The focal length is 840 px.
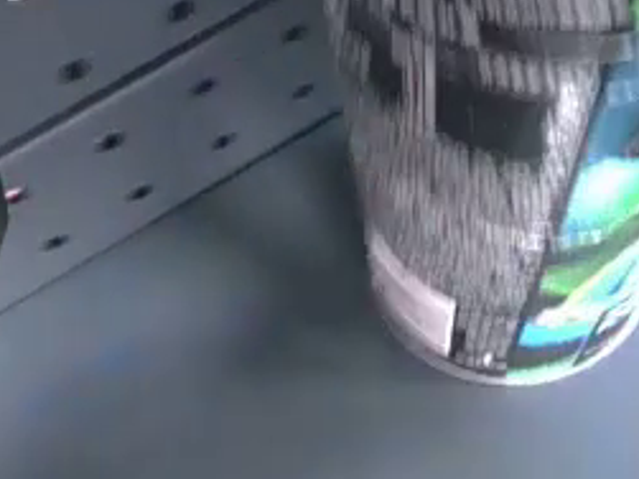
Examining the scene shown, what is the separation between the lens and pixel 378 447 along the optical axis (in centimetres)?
18.9

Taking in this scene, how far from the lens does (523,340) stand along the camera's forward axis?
0.162m

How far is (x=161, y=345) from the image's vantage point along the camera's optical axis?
0.663 ft

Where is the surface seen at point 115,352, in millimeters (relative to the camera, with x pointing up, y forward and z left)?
(-28, 201, 51)

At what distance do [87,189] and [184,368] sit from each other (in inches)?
1.91

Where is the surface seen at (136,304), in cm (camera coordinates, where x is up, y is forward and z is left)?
(-1.7, 20.8, 4.7)

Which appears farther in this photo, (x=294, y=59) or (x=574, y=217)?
(x=294, y=59)

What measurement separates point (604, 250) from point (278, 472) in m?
0.091

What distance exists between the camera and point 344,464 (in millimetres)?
188

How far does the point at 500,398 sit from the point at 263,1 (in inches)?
4.08

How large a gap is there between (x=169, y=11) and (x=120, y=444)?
0.099 metres

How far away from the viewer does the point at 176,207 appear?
0.221 m

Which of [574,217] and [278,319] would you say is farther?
[278,319]

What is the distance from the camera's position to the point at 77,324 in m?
0.206

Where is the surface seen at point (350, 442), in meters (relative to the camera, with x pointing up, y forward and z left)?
(-0.046, 0.190, -0.007)

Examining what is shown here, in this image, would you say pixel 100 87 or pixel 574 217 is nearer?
pixel 574 217

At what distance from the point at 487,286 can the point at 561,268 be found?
0.013 meters

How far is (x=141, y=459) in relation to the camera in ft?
0.623

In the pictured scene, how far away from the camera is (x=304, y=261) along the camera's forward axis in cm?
21.1

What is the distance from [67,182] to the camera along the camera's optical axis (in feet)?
0.615
